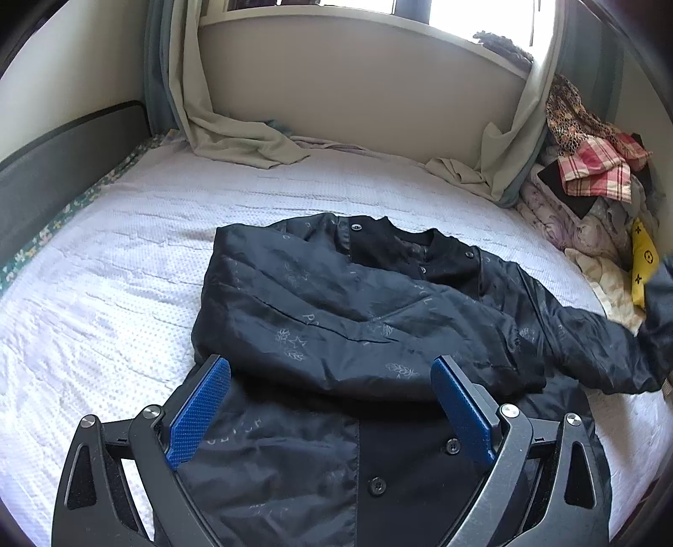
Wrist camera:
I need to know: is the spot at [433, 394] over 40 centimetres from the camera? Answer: no
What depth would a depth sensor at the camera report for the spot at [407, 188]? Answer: 60.8 centimetres
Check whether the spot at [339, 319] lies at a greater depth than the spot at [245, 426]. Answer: yes
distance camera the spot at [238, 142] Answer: 64.2 centimetres
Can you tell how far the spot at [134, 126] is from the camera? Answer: 60.2 centimetres
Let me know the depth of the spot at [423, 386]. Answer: 19.1 centimetres
